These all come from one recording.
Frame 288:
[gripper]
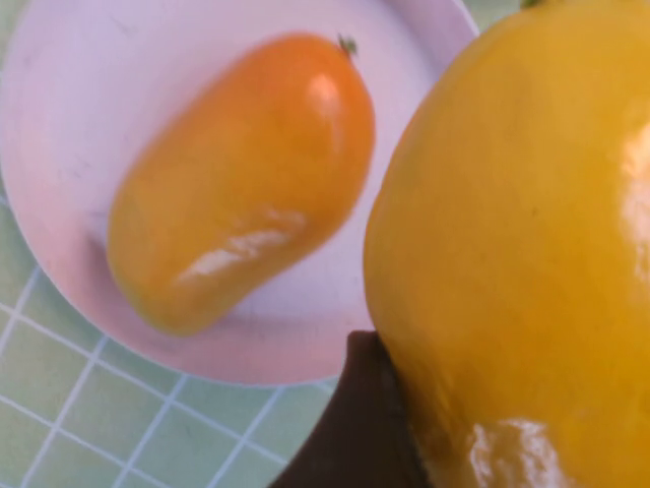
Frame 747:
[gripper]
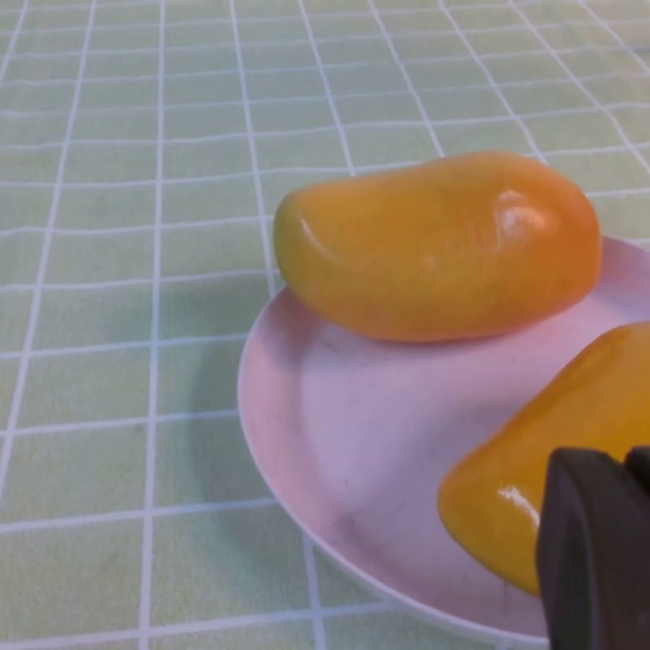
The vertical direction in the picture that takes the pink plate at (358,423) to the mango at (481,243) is up.
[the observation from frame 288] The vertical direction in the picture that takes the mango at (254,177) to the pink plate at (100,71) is up.
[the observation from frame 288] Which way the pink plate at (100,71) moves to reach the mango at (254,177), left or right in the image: right.
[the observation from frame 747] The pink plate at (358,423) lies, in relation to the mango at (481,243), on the left side of it in the image.
